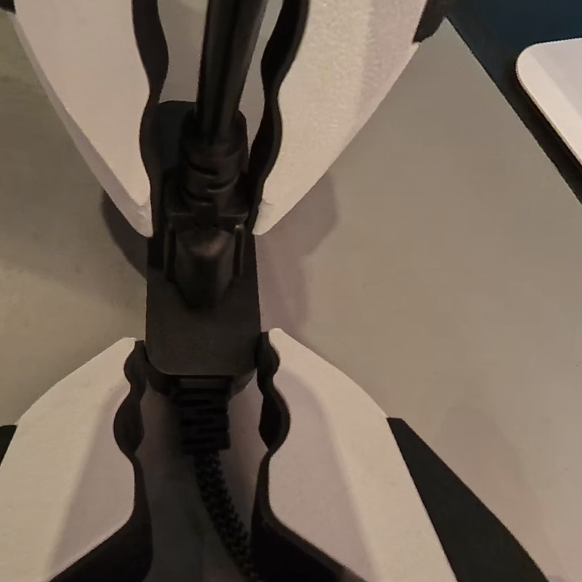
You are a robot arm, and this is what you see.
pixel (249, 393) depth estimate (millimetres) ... 159
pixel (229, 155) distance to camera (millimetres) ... 102
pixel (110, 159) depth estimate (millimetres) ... 99
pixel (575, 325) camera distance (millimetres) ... 218
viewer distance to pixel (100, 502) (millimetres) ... 66
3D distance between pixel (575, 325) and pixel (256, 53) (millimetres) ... 201
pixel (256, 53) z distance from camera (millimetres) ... 255
